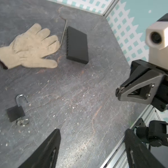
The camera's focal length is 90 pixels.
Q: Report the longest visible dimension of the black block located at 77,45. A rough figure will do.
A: 165 mm.
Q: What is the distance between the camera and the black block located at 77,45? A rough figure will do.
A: Roughly 431 mm from the viewpoint.
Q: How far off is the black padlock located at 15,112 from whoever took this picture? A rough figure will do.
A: 247 mm, roughly.
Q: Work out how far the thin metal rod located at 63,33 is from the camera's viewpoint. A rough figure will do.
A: Its depth is about 438 mm.
